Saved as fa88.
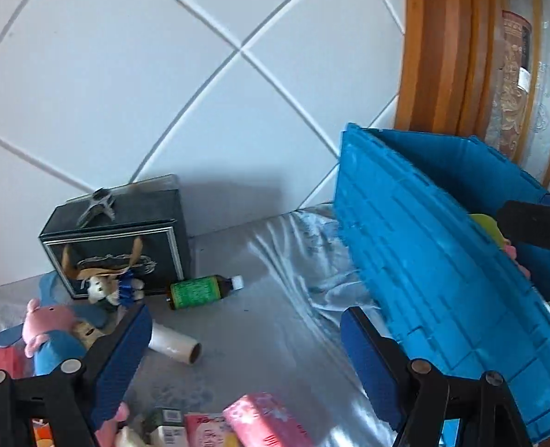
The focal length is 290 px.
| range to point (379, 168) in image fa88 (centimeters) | 41.6 |
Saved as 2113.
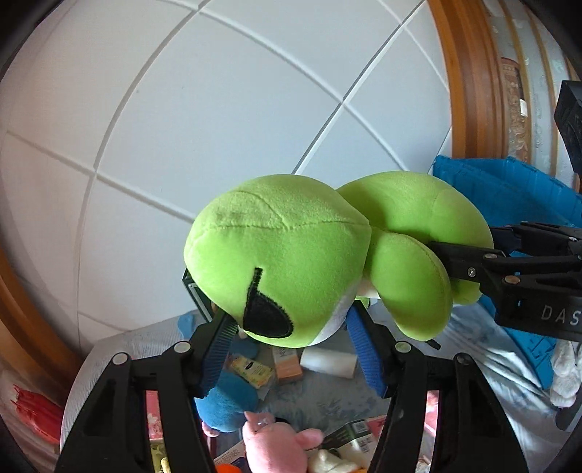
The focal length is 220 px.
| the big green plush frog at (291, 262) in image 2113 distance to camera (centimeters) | 9.7 |
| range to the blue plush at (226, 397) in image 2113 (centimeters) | 30.2 |
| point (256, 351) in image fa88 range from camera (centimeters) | 46.9 |
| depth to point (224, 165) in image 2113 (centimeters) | 43.4 |
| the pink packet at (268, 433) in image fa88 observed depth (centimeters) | 27.7 |
